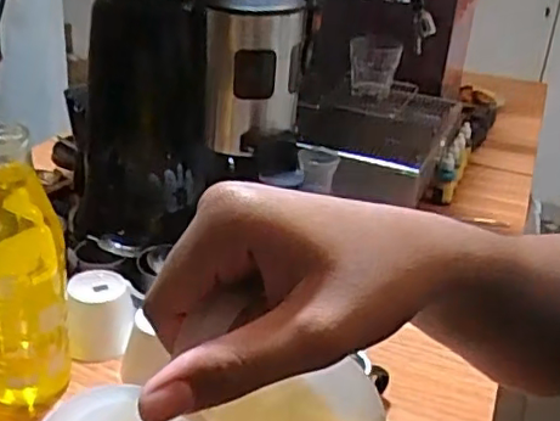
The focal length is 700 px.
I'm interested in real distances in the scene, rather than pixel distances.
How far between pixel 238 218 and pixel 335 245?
0.038m

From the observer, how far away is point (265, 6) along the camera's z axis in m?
0.716

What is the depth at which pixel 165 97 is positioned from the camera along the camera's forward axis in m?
0.887

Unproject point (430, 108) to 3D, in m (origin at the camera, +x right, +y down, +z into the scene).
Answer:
(0.241, -0.163, 1.126)

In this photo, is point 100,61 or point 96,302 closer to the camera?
point 96,302

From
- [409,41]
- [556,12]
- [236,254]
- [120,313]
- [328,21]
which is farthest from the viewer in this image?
[556,12]

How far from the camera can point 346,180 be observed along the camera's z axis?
36.65 inches

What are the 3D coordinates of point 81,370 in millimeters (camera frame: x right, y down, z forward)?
(-202, 163, 700)

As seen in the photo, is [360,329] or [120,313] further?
[120,313]

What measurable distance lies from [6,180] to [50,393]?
0.215 metres

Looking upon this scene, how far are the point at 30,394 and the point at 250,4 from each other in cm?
44.0

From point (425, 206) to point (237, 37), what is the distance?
442 mm

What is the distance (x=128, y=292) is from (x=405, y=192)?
476 millimetres

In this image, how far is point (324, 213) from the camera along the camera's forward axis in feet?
0.869

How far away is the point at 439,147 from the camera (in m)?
1.040

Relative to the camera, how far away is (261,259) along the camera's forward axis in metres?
0.252

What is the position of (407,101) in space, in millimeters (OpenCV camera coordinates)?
(200, -171, 1103)

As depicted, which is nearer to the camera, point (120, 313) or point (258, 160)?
point (120, 313)

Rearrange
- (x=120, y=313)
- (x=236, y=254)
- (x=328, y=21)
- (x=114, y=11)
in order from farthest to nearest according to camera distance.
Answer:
(x=328, y=21) > (x=114, y=11) > (x=120, y=313) > (x=236, y=254)

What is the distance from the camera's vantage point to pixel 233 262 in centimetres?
25.2

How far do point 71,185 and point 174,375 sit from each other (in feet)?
2.842

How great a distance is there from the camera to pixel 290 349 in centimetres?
24.2

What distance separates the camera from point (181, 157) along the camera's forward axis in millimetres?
990
